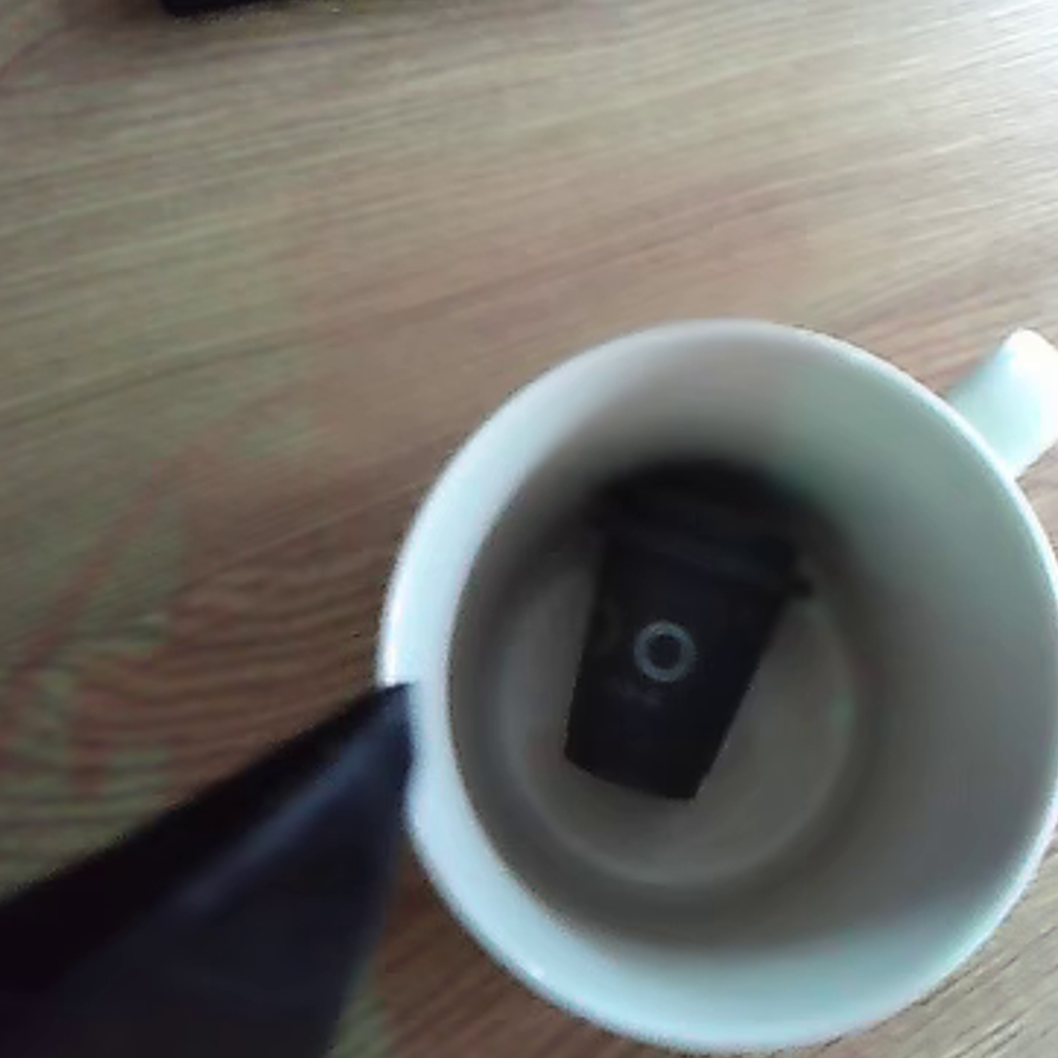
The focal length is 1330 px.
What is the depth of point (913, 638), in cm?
19.9
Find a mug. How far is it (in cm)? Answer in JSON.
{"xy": [866, 828], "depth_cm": 20.1}
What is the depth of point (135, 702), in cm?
21.8
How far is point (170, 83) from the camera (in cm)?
24.8
